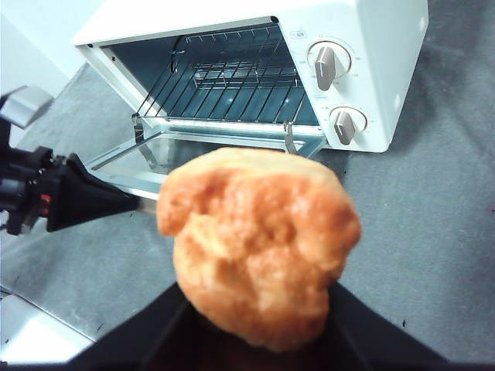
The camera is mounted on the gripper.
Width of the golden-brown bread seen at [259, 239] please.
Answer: 46 mm
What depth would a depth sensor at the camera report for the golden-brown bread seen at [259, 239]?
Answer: 75 mm
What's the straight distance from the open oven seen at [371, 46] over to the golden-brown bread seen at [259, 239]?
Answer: 249 mm
